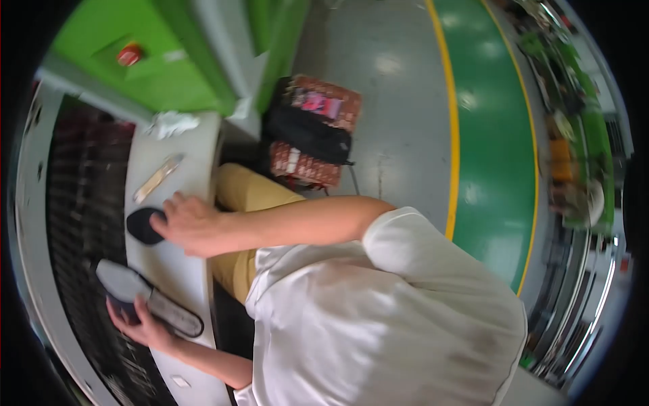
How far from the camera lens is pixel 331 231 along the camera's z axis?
0.310m

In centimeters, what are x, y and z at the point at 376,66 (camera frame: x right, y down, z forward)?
(35.0, -92.2, 111.6)

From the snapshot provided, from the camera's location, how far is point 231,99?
13.95 inches

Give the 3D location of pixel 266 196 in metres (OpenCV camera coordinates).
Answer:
(-0.153, -0.023, 0.539)

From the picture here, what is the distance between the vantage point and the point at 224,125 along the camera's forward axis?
38.8cm

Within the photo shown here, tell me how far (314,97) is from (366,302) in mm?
567

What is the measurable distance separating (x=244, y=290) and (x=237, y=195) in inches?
10.00

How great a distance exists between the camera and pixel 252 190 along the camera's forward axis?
534 millimetres

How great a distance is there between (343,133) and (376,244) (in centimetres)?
40.5

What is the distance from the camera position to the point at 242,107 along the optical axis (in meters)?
0.380

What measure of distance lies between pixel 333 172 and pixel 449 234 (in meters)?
1.063

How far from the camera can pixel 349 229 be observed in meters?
0.315

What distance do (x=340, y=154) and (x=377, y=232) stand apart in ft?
1.233

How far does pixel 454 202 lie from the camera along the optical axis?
123.6 cm

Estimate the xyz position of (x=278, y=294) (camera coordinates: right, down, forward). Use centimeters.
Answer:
(-8.2, 16.4, 35.0)

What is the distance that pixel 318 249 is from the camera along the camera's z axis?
1.408 feet

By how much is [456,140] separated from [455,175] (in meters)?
0.255

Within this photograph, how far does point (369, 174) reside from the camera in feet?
3.897
